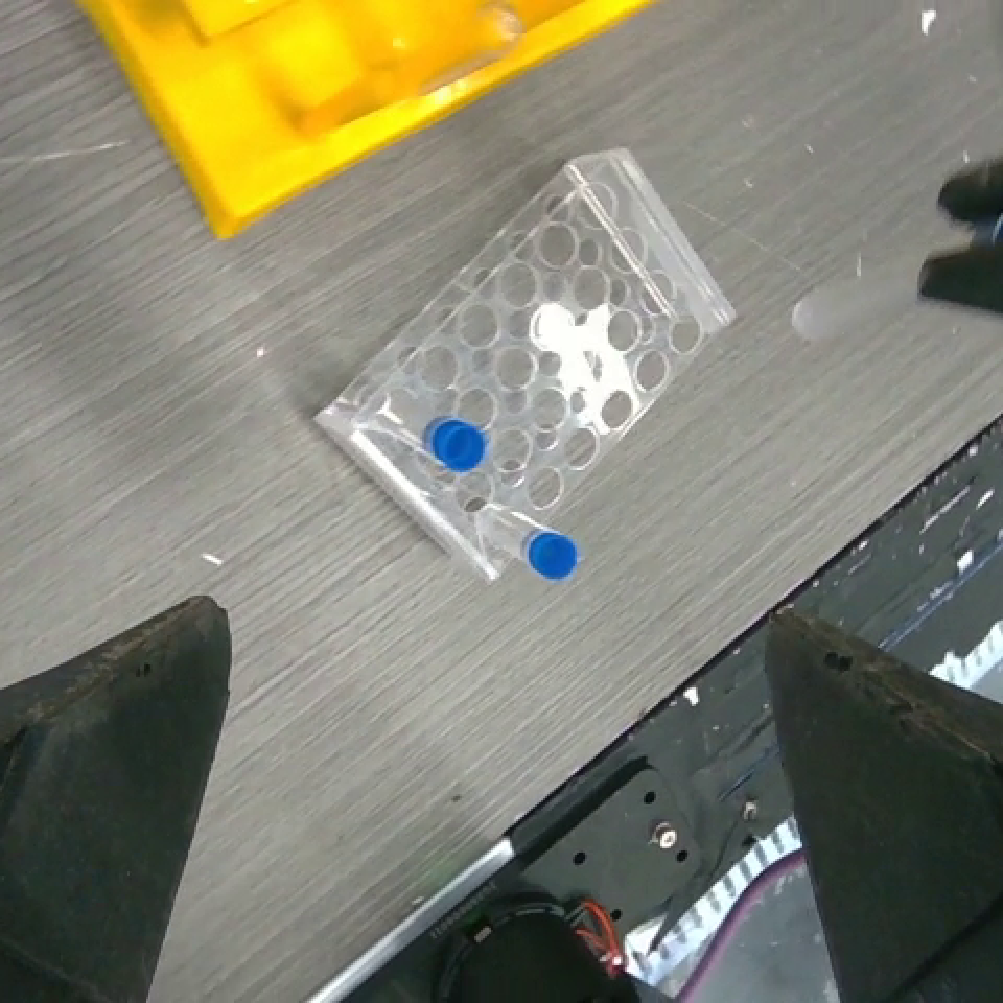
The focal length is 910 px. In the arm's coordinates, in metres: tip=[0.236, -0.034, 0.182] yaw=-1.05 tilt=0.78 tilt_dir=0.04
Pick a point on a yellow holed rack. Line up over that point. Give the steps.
Yellow holed rack: at (285, 84)
Spot straight below the gripper: (283, 468)
Gap right in the image ≈ 0.001 m
Gap up in the image ≈ 0.117 m
Image right, in the arm's axes = (cos(yaw), sin(yaw)) = (cos(-1.05), sin(-1.05)) = (0.498, -0.867)
Image up, in the arm's axes = (-sin(yaw), cos(yaw)) = (0.867, 0.498)
Move = gap right × image right + gap up × image up = 0.001 × (0.498, -0.867) + 0.117 × (0.867, 0.498) = (0.102, 0.057) m
New position = tip + move = (0.236, -0.034) + (0.102, 0.057) = (0.338, 0.023) m
Length of the move = √(0.102² + 0.057²) = 0.117 m
Lined up already (within 0.02 m)? 0.117 ≥ 0.02, so no
